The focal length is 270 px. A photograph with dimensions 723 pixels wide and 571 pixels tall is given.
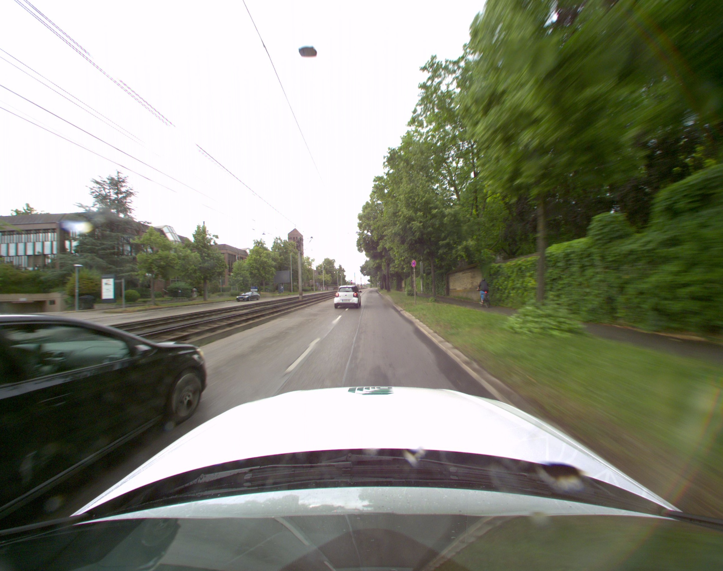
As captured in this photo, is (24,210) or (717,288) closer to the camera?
(717,288)

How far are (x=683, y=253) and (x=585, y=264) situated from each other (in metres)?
3.50

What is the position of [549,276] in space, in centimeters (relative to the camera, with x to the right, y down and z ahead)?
(734, -28, 1087)

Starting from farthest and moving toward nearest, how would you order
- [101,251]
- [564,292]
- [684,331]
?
[101,251]
[564,292]
[684,331]

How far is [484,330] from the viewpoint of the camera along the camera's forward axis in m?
7.34

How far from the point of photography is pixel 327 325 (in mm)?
10730

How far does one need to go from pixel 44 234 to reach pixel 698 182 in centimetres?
5715

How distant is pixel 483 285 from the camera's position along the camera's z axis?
48.6 feet

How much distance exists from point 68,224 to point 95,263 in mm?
6431

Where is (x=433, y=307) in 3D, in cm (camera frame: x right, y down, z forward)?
(325, 115, 1305)

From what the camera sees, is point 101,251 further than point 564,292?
Yes

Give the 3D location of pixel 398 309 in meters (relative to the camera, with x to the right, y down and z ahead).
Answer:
(1.92, 1.50, 16.20)

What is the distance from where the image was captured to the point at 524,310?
22.5ft

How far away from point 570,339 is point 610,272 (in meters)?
4.17

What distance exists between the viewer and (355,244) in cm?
3468

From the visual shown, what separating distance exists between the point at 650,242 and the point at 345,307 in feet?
49.9

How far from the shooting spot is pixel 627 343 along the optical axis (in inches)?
212

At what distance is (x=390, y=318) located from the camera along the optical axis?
1223cm

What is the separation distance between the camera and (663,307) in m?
6.45

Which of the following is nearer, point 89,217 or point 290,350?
point 290,350

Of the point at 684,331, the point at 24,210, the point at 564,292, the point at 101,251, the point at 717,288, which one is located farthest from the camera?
the point at 24,210

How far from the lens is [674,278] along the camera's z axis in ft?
19.7

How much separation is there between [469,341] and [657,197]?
6.55 metres
